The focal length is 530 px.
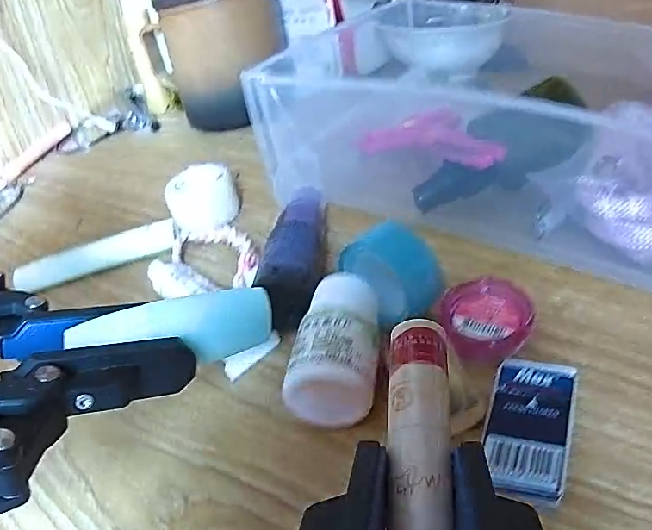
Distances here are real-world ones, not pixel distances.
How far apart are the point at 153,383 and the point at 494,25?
0.292m

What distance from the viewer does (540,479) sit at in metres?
0.135

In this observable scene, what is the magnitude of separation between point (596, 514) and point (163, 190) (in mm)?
307

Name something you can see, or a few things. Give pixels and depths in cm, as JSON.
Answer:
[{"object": "small blue box", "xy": [531, 430], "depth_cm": 14.9}, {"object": "white pill bottle", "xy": [333, 361], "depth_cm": 16.5}, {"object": "red cap", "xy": [419, 345], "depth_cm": 13.4}]

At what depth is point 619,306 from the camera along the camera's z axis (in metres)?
0.190

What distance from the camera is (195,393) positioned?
0.653ft

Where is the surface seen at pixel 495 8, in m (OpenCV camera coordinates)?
(0.100, -0.167, 0.300)

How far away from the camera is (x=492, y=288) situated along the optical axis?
0.194 m

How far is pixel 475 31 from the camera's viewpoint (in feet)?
1.054

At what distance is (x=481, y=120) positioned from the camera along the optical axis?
0.191 m

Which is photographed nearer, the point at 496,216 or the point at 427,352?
the point at 427,352

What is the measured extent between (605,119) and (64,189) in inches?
15.00

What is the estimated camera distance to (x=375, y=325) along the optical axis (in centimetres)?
18.5

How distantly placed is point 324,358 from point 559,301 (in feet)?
0.331

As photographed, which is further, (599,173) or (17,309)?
(599,173)

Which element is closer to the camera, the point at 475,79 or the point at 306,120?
the point at 306,120

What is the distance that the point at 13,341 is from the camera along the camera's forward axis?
0.145 meters

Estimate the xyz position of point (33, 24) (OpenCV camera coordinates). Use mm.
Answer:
(-286, -233, 417)
